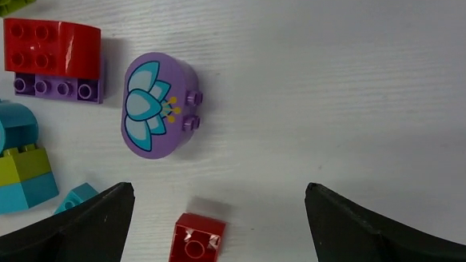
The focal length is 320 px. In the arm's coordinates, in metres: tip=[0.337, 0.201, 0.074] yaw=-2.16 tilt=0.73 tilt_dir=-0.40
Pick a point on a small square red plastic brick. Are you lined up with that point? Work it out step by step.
Small square red plastic brick: pixel (197, 244)
Going straight down, the gripper lands at: (235, 163)
Gap right in the picture ~ -0.025 m
Gap up in the picture ~ -0.054 m
Picture right, in the arm's axes = (cos(yaw), sin(yaw)) = (cos(-2.16), sin(-2.16)) = (-0.556, -0.831)
Picture up, in the arm's axes = (-sin(yaw), cos(yaw)) = (0.831, -0.556)
Move = gap right * picture right + gap up * picture up = -0.025 * (-0.556, -0.831) + (-0.054) * (0.831, -0.556) = (-0.031, 0.051) m
Target = tip + move = (0.337, 0.201) + (-0.031, 0.051) = (0.306, 0.252) m
Length of the move = sqrt((-0.031)**2 + 0.051**2) = 0.060 m
Lined up (within 0.02 m)? 0.060 >= 0.02, so no
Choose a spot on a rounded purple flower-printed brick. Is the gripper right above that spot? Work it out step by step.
Rounded purple flower-printed brick: pixel (159, 116)
Going straight down, the gripper lands at: (235, 163)
Gap right in the picture ~ -0.042 m
Gap up in the picture ~ 0.034 m
Picture right, in the arm's axes = (cos(yaw), sin(yaw)) = (cos(-2.16), sin(-2.16)) = (-0.556, -0.831)
Picture up, in the arm's axes = (-sin(yaw), cos(yaw)) = (0.831, -0.556)
Move = gap right * picture right + gap up * picture up = -0.042 * (-0.556, -0.831) + 0.034 * (0.831, -0.556) = (0.052, 0.016) m
Target = tip + move = (0.337, 0.201) + (0.052, 0.016) = (0.389, 0.217) m
Length of the move = sqrt(0.052**2 + 0.016**2) = 0.054 m
Lined up (within 0.02 m)? 0.054 >= 0.02, so no
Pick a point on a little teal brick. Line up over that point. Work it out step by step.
Little teal brick: pixel (77, 196)
Going straight down, the gripper lands at: (235, 163)
Gap right in the picture ~ -0.109 m
Gap up in the picture ~ -0.022 m
Picture right, in the arm's axes = (cos(yaw), sin(yaw)) = (cos(-2.16), sin(-2.16)) = (-0.556, -0.831)
Picture up, in the arm's axes = (-sin(yaw), cos(yaw)) = (0.831, -0.556)
Move = gap right * picture right + gap up * picture up = -0.109 * (-0.556, -0.831) + (-0.022) * (0.831, -0.556) = (0.042, 0.103) m
Target = tip + move = (0.337, 0.201) + (0.042, 0.103) = (0.379, 0.304) m
Length of the move = sqrt(0.042**2 + 0.103**2) = 0.111 m
Lined up to begin with (within 0.02 m)? 0.111 >= 0.02, so no
